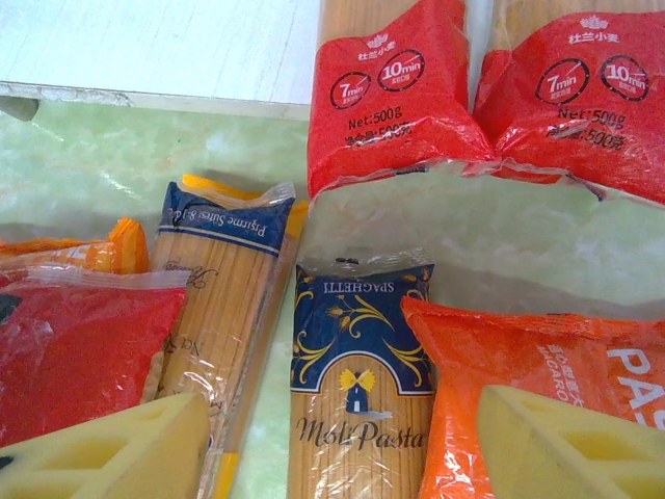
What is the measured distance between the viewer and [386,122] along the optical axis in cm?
17.3

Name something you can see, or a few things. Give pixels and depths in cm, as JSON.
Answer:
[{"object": "orange bag", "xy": [562, 364], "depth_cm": 18.2}, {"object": "dark blue spaghetti pack", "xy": [357, 416], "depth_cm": 20.6}]

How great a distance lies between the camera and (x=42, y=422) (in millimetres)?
160

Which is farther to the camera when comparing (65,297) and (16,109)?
(16,109)

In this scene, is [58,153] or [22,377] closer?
[22,377]

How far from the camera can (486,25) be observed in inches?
8.22

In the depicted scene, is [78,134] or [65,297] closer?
[65,297]

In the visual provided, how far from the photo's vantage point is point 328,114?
187 mm

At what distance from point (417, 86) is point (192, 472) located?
0.521 feet

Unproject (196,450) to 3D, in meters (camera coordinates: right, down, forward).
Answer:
(-0.030, 0.043, 0.087)

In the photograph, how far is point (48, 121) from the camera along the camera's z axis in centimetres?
33.3

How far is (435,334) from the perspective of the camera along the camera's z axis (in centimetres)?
18.0

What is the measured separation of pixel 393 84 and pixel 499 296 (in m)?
0.139

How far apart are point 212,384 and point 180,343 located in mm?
26

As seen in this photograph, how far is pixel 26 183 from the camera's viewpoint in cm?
31.8

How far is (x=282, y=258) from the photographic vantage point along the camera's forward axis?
0.228m

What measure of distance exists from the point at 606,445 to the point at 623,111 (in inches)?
5.44

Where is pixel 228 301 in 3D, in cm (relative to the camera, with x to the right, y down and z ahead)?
(-5.6, 2.7, 20.9)
